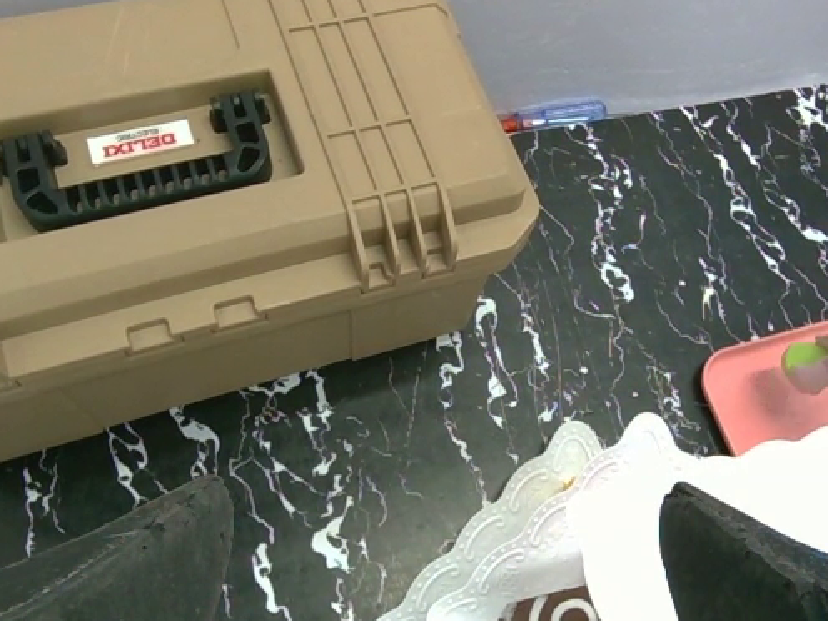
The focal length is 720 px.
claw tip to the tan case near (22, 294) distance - 31.8 cm
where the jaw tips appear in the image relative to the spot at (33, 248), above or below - below
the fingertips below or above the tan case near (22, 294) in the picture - below
